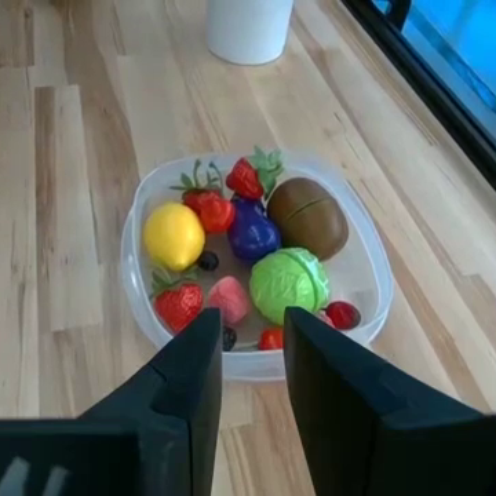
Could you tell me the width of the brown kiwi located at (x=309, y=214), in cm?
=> 4.5
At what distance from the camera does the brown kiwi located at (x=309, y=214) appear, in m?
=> 0.311
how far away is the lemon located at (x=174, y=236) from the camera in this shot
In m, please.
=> 0.305
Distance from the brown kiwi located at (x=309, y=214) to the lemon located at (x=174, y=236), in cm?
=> 9.5
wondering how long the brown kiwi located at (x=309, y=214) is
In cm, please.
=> 6.4
